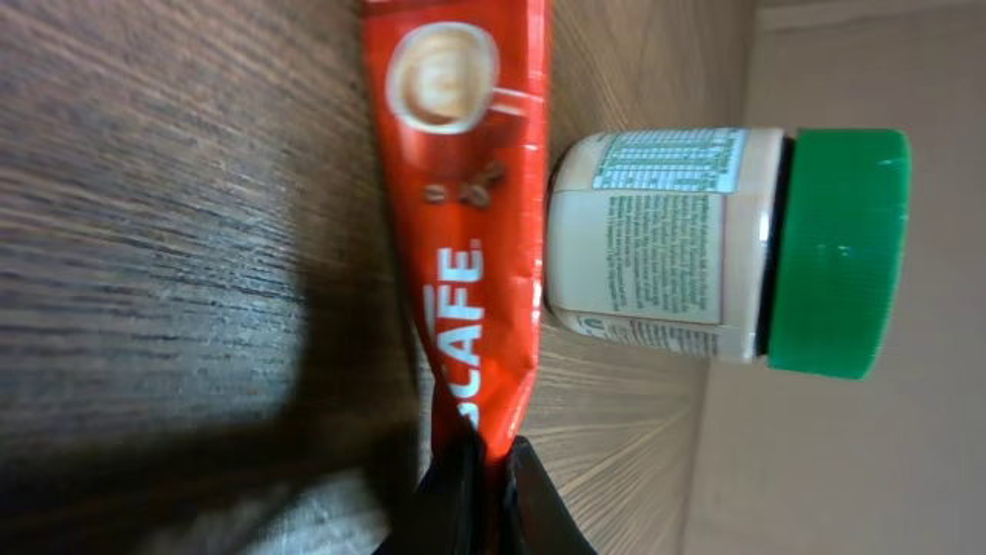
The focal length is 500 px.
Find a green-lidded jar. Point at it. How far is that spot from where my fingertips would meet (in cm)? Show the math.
Where the fingertips would meet: at (487, 459), depth ≈ 9.5 cm
Green-lidded jar: at (724, 255), depth ≈ 12.0 cm
Ahead = object depth - fingertip depth = 12.0 - 9.5 = 2.5 cm
Right of the fingertips ≈ 5.7 cm
Down from the fingertips ≈ -4.0 cm
Straight-line distance = √(ahead² + right² + down²) = √(2.5² + 5.7² + (-4.0)²) = 7.4 cm
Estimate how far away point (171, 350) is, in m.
0.061
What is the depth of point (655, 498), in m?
0.374
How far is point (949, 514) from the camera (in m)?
0.490
